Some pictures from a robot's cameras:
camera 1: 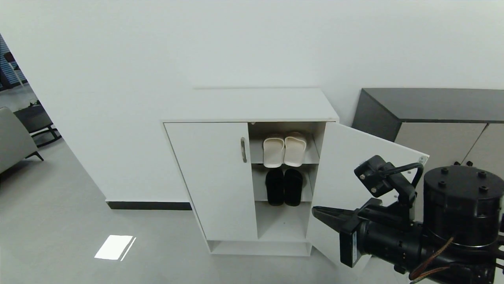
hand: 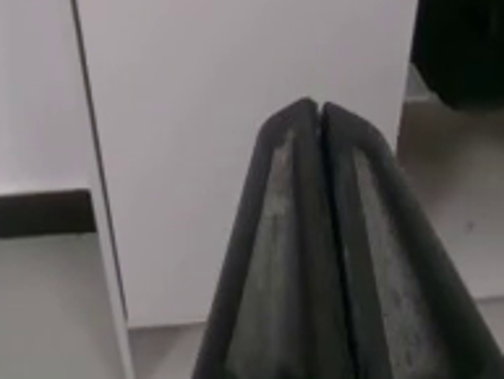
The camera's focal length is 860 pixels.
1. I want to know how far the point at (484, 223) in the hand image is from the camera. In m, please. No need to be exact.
Roughly 1.01 m from the viewpoint.
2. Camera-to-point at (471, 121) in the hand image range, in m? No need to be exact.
About 1.10 m from the camera.
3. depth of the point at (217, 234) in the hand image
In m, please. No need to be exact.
0.88 m or so.
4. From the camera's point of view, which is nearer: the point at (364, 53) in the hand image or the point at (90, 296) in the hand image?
The point at (364, 53) in the hand image.
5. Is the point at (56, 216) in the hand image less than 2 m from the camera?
Yes
